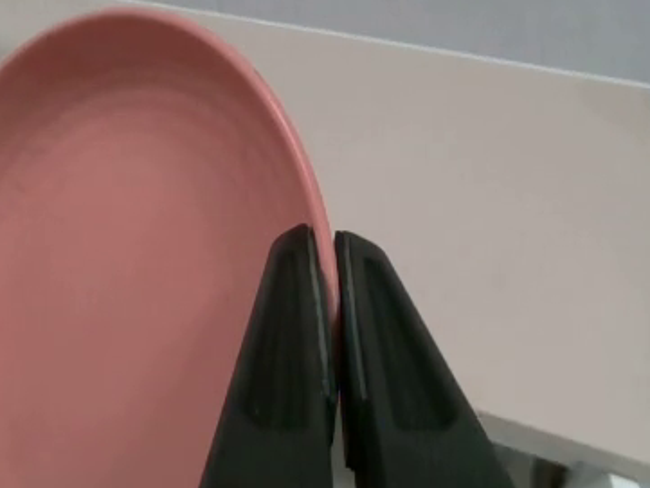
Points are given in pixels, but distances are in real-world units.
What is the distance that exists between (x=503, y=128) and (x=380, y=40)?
0.842ft

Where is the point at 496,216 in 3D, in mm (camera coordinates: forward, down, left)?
(606, -27, -170)

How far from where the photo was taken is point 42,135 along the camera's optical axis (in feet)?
0.552

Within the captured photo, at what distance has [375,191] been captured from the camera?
24.70 inches

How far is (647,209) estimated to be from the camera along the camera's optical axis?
63.5 centimetres

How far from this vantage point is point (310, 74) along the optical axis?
82.9 cm

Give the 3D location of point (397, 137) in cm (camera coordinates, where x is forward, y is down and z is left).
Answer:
(72.4, -12.8, -8.6)

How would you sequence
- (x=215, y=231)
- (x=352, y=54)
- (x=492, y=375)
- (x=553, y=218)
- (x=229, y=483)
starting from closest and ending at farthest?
1. (x=229, y=483)
2. (x=215, y=231)
3. (x=492, y=375)
4. (x=553, y=218)
5. (x=352, y=54)

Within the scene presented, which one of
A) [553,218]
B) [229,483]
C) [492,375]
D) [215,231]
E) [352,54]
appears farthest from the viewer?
[352,54]

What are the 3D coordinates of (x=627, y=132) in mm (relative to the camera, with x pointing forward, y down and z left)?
(733, -133, -359)

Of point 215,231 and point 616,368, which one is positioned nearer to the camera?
point 215,231

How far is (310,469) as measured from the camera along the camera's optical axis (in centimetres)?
7.1

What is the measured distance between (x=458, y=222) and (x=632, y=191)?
21.2 centimetres

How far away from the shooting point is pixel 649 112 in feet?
2.541

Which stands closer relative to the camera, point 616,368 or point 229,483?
point 229,483

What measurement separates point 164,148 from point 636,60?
80.9 cm

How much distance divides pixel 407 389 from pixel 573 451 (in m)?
0.377

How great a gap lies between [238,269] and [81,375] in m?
0.060

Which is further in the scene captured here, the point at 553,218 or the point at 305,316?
the point at 553,218

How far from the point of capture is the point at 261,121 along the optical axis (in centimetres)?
12.7

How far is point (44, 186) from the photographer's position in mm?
170

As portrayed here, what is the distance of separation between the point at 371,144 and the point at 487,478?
2.135 feet

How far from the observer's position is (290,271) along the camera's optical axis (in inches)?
3.83
